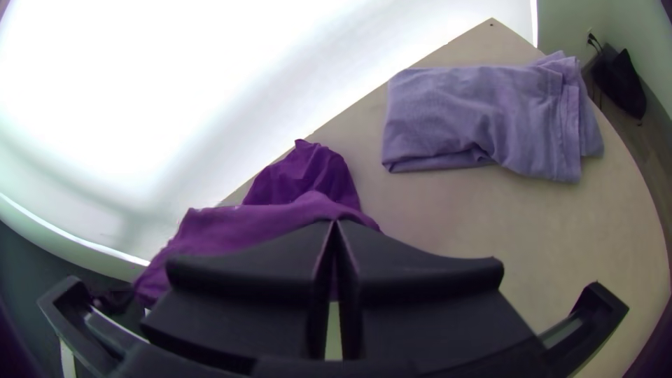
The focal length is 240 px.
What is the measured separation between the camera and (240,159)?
0.538 meters

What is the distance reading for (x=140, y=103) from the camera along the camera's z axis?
1.133 feet

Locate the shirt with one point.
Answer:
(245, 227)

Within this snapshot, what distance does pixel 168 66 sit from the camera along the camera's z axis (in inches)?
12.70

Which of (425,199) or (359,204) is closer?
(425,199)

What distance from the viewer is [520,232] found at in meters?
0.212

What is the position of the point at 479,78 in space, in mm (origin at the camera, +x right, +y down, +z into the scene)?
(193, -111, 268)

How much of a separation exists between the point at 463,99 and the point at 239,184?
1.799ft

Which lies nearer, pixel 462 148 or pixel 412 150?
pixel 462 148

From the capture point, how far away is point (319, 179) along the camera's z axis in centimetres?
35.3

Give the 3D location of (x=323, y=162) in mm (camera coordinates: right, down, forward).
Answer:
(-20, 2, 358)

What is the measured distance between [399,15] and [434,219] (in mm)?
354

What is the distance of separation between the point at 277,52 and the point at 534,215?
0.453 m

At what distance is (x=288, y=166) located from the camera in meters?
0.389

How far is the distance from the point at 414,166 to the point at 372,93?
17.3 centimetres

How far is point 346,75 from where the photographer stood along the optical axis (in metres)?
0.448

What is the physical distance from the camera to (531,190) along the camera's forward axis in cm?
22.0

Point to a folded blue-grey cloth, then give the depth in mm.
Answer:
(482,115), 250 mm

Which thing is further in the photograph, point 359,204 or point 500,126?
point 359,204
